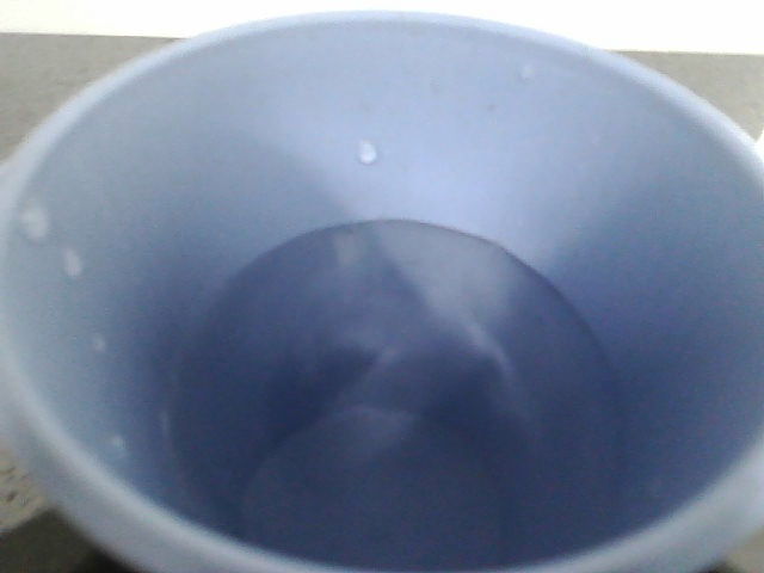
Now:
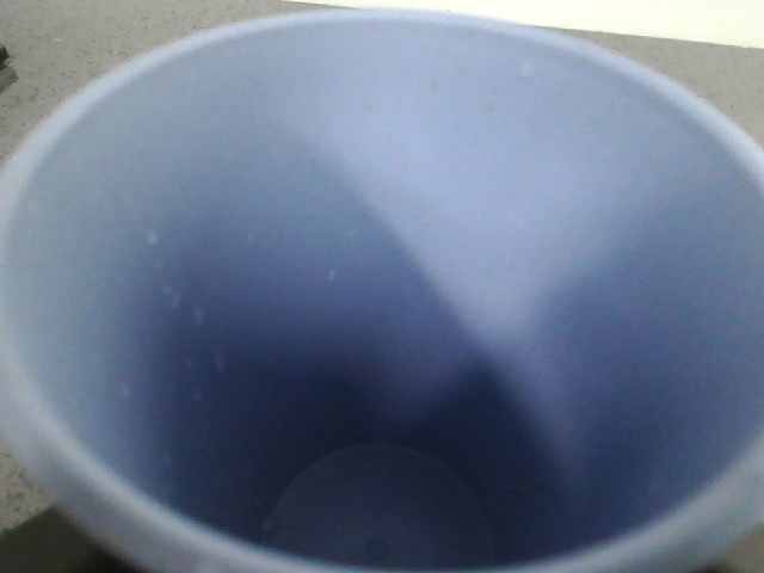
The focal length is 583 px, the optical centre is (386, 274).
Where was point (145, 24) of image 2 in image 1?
[90, 63]
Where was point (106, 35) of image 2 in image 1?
[52, 78]
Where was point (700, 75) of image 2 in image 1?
hidden
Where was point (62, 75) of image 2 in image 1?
[14, 126]
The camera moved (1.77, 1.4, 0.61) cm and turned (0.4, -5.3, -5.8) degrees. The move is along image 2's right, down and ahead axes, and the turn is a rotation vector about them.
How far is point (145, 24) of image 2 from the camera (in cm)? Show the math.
Same point in image 1: (90, 63)
Lens distortion: small
With the camera's turn undone = (90, 63) rotated by (-0.4, 5.3, 5.8) degrees = (177, 51)
Disparity in x = 177 − 145 = 32 px
Pixels from centre = 177 − 386 = -209 px
Depth = (focal length × move right − pixels from centre × move ahead) / disparity = (583 × 1.77 − (-209) × 0.61) / 32 = (1031.91 − (-127.49)) / 32 = 1159.4 / 32 = 36.2 cm
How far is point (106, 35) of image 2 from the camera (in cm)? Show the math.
Same point in image 1: (52, 78)
Lens distortion: small
With the camera's turn undone = (52, 78) rotated by (-0.4, 5.3, 5.8) degrees = (141, 63)
Disparity in x = 141 − 106 = 35 px
Pixels from centre = 141 − 386 = -245 px
Depth = (focal length × move right − pixels from centre × move ahead) / disparity = (583 × 1.77 − (-245) × 0.61) / 35 = (1031.91 − (-149.45)) / 35 = 1181.36 / 35 = 33.8 cm
